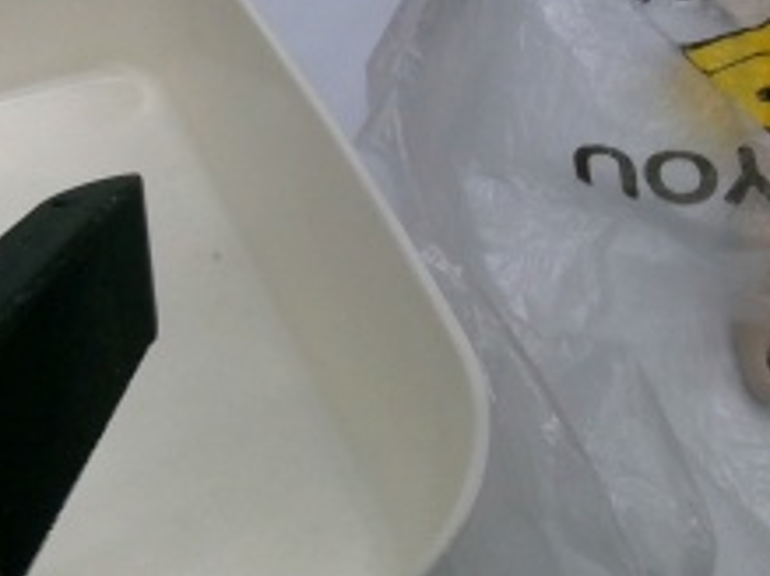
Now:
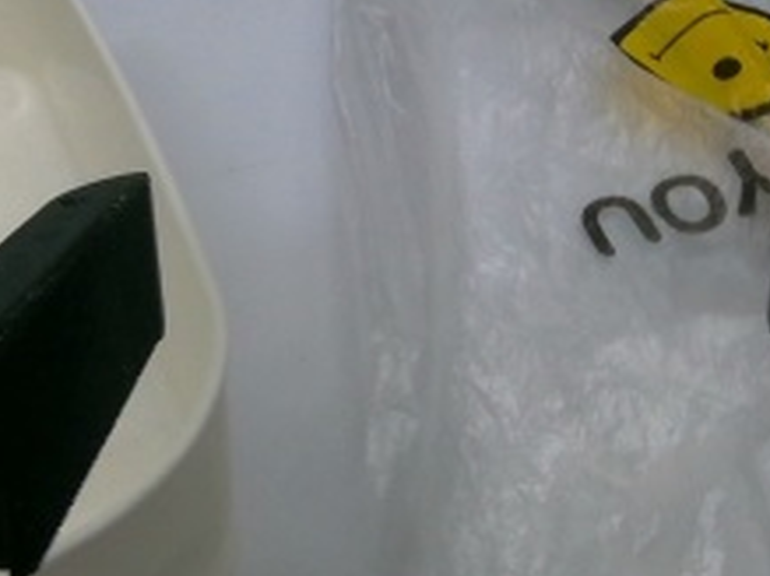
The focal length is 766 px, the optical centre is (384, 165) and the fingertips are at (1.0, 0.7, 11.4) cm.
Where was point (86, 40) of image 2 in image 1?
[260, 43]
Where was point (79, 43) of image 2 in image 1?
[246, 46]
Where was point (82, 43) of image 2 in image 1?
[253, 46]
